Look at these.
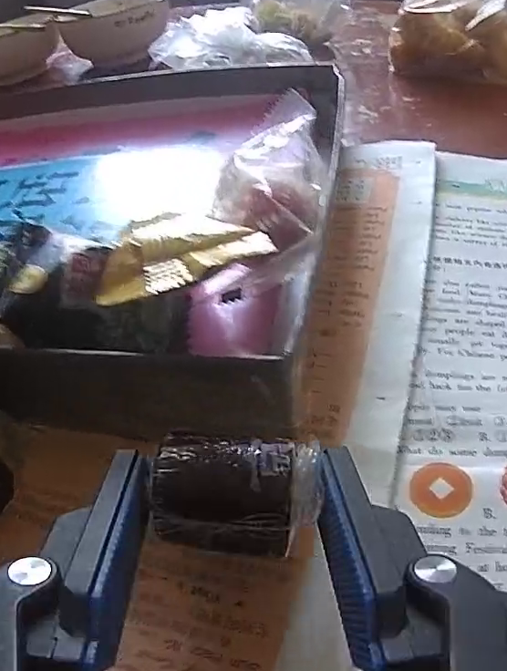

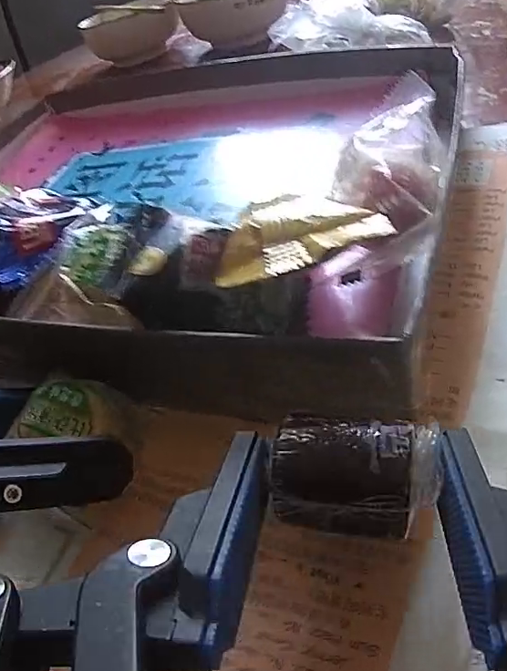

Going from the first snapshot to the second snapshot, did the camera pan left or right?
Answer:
Left
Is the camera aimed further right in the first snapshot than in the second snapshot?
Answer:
Yes
